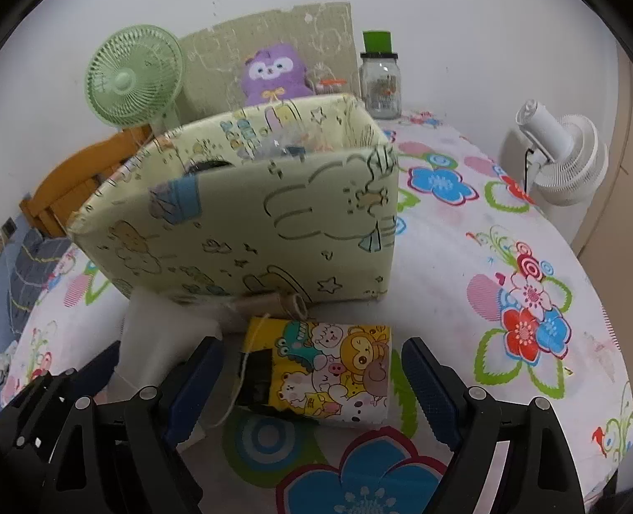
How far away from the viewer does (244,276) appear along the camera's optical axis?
13.4 centimetres

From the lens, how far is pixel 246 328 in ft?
0.458

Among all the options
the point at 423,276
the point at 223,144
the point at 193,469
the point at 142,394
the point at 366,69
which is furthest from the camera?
the point at 366,69

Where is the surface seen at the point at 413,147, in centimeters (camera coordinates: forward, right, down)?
(32.4, 13.9, -15.8)

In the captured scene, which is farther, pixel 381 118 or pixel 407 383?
pixel 381 118

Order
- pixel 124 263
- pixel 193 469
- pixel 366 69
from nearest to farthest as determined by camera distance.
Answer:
pixel 193 469
pixel 124 263
pixel 366 69

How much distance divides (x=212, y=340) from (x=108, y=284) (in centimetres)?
20.7

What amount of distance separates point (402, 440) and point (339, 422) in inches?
1.42

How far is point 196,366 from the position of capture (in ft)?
0.274

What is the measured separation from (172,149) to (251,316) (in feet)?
0.647

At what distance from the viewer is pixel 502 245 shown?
177 millimetres

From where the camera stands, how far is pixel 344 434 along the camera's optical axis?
104 mm

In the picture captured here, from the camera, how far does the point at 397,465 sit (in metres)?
0.088

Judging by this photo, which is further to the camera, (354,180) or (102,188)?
(102,188)

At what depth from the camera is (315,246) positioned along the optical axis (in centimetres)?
11.9

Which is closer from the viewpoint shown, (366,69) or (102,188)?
(102,188)

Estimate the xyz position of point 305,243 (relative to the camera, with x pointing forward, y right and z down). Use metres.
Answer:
(0.118, -0.005, -0.006)

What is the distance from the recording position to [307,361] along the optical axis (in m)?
0.112

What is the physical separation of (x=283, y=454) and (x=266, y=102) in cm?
51.2

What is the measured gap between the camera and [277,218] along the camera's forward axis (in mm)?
107

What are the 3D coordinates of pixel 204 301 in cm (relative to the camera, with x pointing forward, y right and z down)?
(14.3, -6.8, 2.7)

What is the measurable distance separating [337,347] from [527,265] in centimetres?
17.4

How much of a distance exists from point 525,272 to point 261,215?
0.648ft
